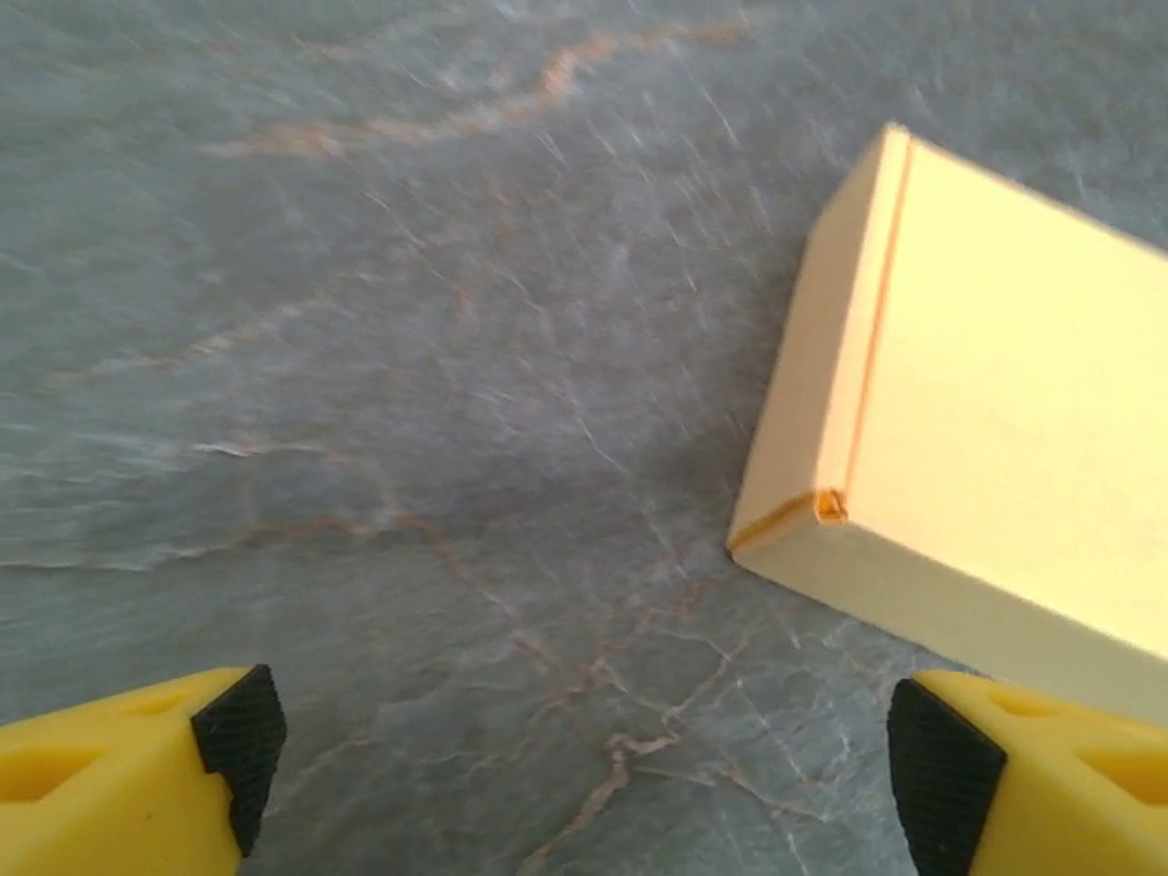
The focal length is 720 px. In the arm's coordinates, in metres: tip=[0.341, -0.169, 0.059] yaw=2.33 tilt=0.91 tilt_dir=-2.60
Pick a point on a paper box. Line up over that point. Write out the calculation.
Paper box: pixel (955, 484)
Where the gripper would land: (518, 726)
Gap right in the picture: about 0.072 m
Gap up in the picture: about 0.039 m
Picture right, in the arm's axes = (cos(yaw), sin(yaw)) = (cos(2.33), sin(2.33)) = (-0.688, 0.725)
Picture up, in the arm's axes = (-sin(yaw), cos(yaw)) = (-0.725, -0.688)
Move = gap right * picture right + gap up * picture up = 0.072 * (-0.688, 0.725) + 0.039 * (-0.725, -0.688) = (-0.078, 0.025) m
Goal = tip + move = (0.341, -0.169) + (-0.078, 0.025) = (0.263, -0.144) m
Length of the move = sqrt((-0.078)^2 + 0.025^2) = 0.082 m
Lined up before the move (within 0.02 m)? 0.082 >= 0.02, so no
